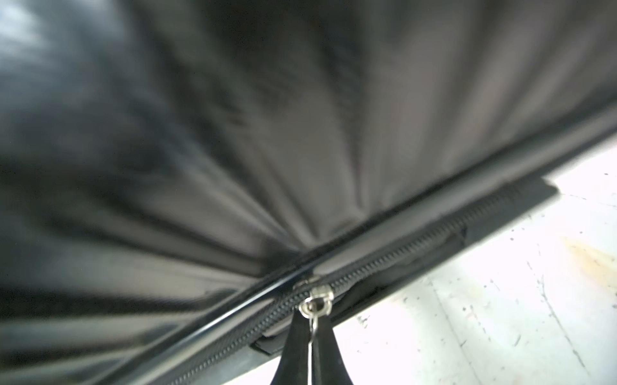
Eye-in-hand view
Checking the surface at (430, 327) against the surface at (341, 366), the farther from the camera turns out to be the surface at (430, 327).
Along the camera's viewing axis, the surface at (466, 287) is 16.8 centimeters out.
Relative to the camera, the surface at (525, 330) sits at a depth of 15.0 centimeters.
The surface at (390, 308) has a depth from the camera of 17.3 centimeters.
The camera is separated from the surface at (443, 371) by 15.1 centimeters.
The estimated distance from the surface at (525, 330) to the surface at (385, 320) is 9.2 centimeters.
